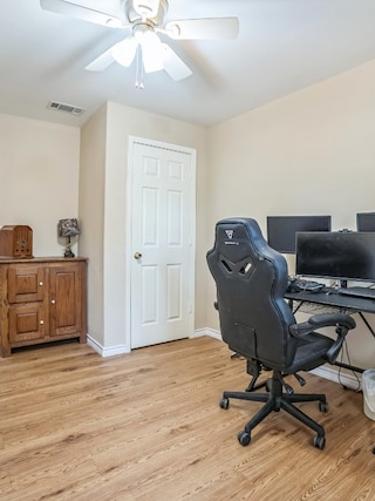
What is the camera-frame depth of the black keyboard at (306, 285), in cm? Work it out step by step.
Opposite edges: (289, 282), (324, 288)
Actual size across the view ≈ 26.2 cm
Size in pixels = √((324 - 289)² + (288 - 282)²) = 36 px
Focal length ≈ 320 px
Distance from the camera = focal length · actual size / size in pixels = 320 · 26.2 / 36 = 232.9 cm
